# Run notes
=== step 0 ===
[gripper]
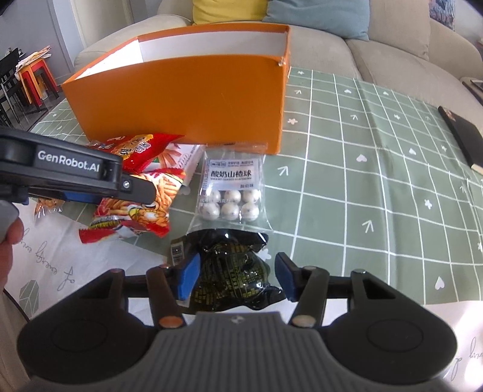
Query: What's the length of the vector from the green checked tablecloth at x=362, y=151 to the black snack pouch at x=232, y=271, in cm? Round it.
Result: 23 cm
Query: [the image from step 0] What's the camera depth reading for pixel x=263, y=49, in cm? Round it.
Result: 33 cm
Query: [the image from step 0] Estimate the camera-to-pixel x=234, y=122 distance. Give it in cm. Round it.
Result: 23 cm
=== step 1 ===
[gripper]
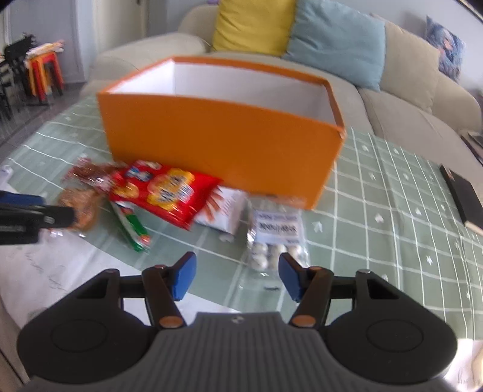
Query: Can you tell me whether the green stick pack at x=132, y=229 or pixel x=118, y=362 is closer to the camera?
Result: pixel x=118, y=362
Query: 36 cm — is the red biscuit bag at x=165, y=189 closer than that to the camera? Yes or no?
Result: yes
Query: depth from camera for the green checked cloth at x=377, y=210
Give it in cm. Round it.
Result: 29 cm
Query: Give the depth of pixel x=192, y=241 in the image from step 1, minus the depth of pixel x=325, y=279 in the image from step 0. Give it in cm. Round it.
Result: 15 cm
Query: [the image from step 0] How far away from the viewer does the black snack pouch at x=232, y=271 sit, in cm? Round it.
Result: 14 cm
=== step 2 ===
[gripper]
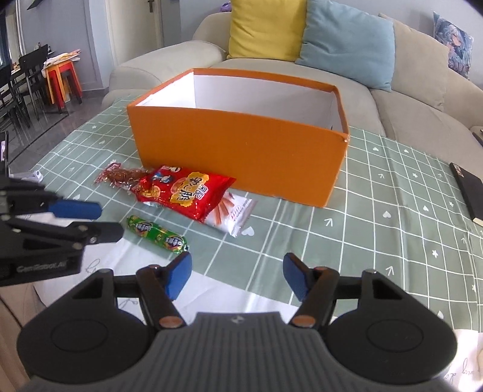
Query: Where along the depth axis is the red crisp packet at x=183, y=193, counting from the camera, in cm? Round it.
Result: 27 cm
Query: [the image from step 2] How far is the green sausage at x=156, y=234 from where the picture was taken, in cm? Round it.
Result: 25 cm
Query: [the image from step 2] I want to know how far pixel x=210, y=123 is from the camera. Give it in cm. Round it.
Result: 26 cm
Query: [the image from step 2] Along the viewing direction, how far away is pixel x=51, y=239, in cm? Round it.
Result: 10 cm
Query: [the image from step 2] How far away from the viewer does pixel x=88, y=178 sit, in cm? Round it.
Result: 34 cm
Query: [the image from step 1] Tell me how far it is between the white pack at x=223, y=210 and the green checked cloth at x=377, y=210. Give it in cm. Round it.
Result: 22 cm
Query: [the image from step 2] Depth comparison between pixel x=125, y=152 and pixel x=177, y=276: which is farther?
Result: pixel x=125, y=152
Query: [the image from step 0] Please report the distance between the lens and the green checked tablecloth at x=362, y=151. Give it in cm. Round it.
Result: 26 cm
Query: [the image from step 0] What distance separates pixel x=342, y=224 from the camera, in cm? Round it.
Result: 20 cm
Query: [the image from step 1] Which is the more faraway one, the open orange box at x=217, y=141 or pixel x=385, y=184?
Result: pixel x=385, y=184
